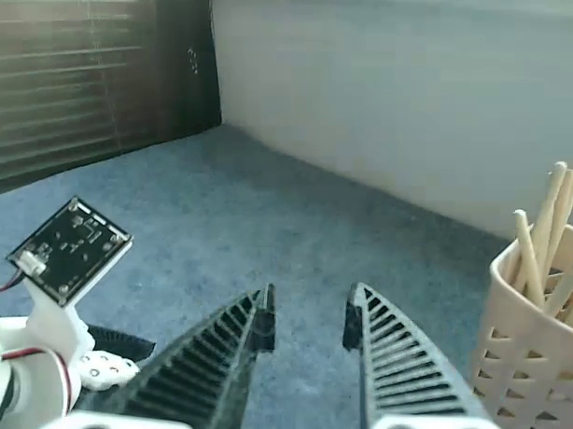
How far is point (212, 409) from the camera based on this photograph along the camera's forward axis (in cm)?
8.2

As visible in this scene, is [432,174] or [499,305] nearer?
[499,305]

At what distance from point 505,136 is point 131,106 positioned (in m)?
0.540

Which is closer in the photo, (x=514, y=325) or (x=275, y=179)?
(x=514, y=325)

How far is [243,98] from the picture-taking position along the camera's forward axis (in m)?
0.730

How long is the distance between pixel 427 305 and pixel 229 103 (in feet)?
1.728

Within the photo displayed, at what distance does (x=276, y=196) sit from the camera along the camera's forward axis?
1.898ft

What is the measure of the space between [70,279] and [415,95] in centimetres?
43.4

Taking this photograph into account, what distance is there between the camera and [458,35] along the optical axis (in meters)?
0.431

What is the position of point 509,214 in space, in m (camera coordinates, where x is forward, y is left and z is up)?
(0.470, -0.252, -0.001)

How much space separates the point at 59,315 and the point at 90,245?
3.2 cm

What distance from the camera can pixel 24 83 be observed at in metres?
0.567

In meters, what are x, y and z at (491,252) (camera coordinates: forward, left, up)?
(0.465, -0.230, -0.042)

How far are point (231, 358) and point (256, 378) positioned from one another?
25.1 centimetres

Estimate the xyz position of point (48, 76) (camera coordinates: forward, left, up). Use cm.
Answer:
(58.2, 32.1, 18.6)

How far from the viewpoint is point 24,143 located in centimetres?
59.5

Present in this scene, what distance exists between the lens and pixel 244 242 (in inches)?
19.10

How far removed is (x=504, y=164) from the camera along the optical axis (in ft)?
1.482

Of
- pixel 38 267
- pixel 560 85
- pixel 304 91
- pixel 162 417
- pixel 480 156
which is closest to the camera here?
pixel 162 417

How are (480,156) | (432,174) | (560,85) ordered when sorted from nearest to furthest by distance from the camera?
(560,85) → (480,156) → (432,174)

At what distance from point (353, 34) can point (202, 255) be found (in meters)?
0.325

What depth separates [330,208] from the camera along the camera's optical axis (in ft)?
1.806

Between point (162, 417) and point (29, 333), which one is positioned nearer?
point (162, 417)
